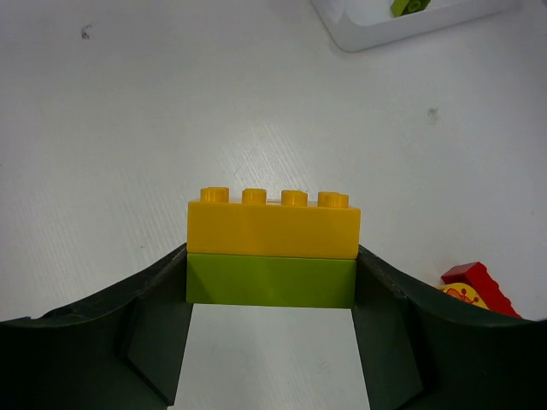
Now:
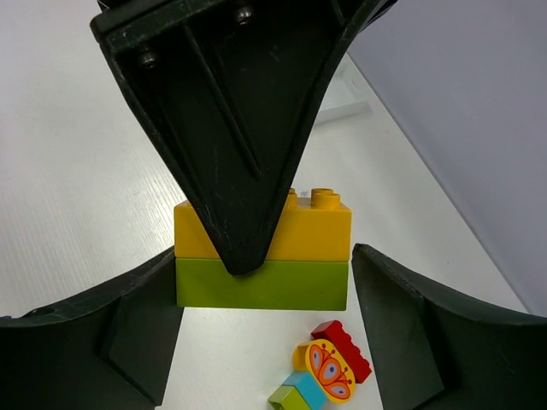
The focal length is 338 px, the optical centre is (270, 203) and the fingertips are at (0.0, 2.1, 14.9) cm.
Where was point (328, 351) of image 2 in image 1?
[470, 298]
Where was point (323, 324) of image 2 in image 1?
[459, 266]
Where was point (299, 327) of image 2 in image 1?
[426, 268]
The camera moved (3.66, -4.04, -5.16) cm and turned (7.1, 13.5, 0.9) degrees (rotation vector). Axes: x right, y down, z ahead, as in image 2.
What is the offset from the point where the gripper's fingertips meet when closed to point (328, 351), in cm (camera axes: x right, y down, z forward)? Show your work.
Same point in image 1: (470, 298)
Lens distortion: small
With the camera's turn undone = (470, 298) rotated by (-7.1, -13.5, -0.9) degrees = (381, 330)
Shift in x = 381 - 328 = 53 px
Pixels from centre = 381 - 270 = 111 px
Depth = (focal length × move right - pixels from centre × move ahead) / shift = (338 × 3.66 - 111 × (-5.16)) / 53 = (1237.08 - (-572.76)) / 53 = 1809.84 / 53 = 34.1 cm
Right of the camera = (x - centre x) × depth / focal length = (328 - 270) × 34.1 / 338 = 5.9 cm
Down from the camera = (y - centre y) × depth / focal length = (351 - 203) × 34.1 / 338 = 14.9 cm
From the fingertips = (right, down, depth) - fingertips = (5.9, 14.9, 34.1) - (0.0, 2.1, 14.9) = (5.9, 12.8, 19.2) cm
Would the fingertips close on that exact spot? no
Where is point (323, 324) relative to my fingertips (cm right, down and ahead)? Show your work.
Same point in image 1: (459, 266)
Lens distortion: small
With the camera's turn undone = (459, 266) rotated by (-7.1, -13.5, -0.9) degrees = (370, 300)
Shift in x = 370 - 323 = 47 px
Pixels from centre = 370 - 270 = 100 px
Depth = (focal length × move right - pixels from centre × move ahead) / shift = (338 × 3.66 - 100 × (-5.16)) / 47 = (1237.08 - (-516)) / 47 = 1753.08 / 47 = 37.3 cm
Right of the camera = (x - centre x) × depth / focal length = (323 - 270) × 37.3 / 338 = 5.8 cm
Down from the camera = (y - centre y) × depth / focal length = (324 - 203) × 37.3 / 338 = 13.4 cm
From the fingertips = (right, down, depth) - fingertips = (5.8, 13.4, 37.3) - (0.0, 2.1, 14.9) = (5.8, 11.3, 22.4) cm
Would the fingertips close on that exact spot? no
